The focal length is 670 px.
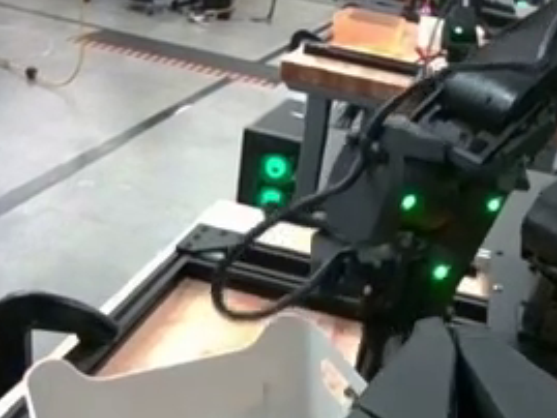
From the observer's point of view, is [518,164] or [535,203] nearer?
[518,164]

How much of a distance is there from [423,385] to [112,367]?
1.667 ft

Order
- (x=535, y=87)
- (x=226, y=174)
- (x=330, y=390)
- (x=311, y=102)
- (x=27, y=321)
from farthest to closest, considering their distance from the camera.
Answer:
(x=226, y=174) > (x=311, y=102) > (x=27, y=321) > (x=330, y=390) > (x=535, y=87)

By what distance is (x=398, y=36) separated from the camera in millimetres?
1981

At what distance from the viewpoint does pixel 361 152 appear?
42.0 cm

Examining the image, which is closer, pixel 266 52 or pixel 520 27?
pixel 520 27

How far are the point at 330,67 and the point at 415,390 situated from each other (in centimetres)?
163.8

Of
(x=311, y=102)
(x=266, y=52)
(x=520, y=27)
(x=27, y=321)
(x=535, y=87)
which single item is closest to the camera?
(x=535, y=87)

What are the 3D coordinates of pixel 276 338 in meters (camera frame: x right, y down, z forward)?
(0.000, 0.097, 0.504)

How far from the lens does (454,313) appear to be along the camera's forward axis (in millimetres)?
662

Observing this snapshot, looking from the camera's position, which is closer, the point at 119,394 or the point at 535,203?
the point at 119,394

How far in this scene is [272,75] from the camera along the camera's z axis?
182.87 inches

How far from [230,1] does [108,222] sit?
11.551 feet

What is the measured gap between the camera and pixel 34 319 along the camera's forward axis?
0.553m

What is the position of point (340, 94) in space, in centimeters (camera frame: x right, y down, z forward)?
(15.6, -27.7, 164.0)

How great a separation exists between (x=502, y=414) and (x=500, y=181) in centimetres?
38.4

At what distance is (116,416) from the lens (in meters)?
0.455

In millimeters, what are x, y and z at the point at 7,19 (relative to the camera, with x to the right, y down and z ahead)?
(-1809, -1285, 5019)

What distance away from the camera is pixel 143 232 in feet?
8.400

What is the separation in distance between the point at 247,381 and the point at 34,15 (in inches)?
207.10

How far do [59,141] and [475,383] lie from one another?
333.9cm

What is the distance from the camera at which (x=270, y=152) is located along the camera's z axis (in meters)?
2.186

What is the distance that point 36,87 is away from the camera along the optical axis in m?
3.891
